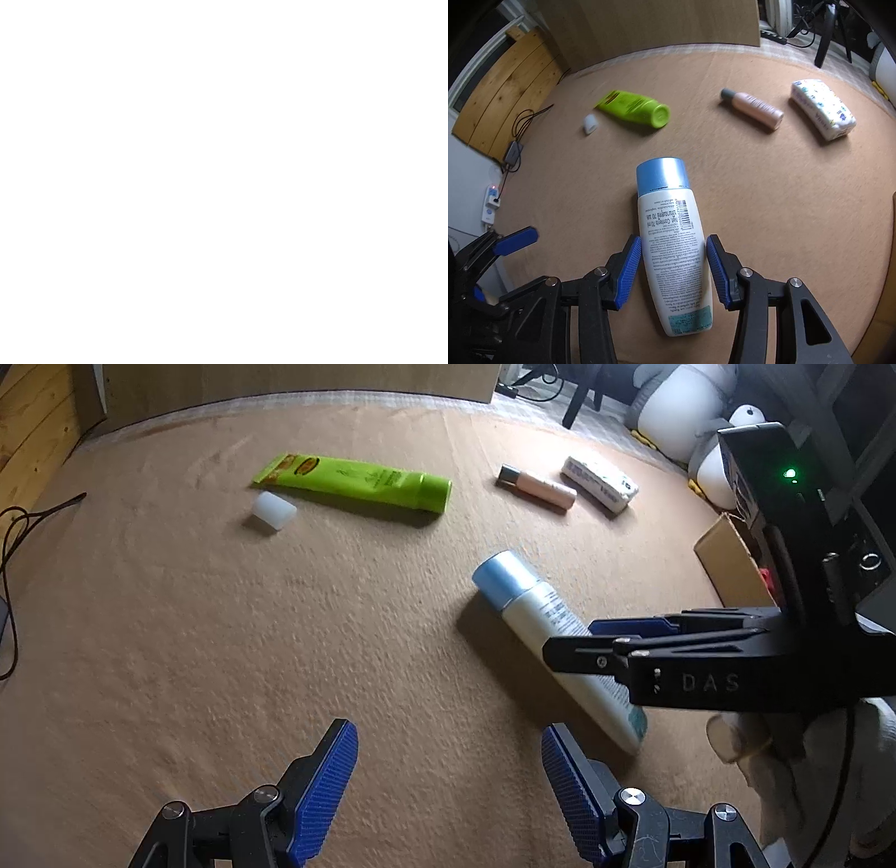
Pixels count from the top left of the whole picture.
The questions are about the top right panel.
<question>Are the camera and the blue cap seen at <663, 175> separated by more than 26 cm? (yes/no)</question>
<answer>no</answer>
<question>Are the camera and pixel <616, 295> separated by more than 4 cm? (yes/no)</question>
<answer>yes</answer>
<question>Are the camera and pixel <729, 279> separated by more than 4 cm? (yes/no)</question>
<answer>yes</answer>
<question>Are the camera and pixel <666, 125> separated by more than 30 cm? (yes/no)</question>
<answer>no</answer>
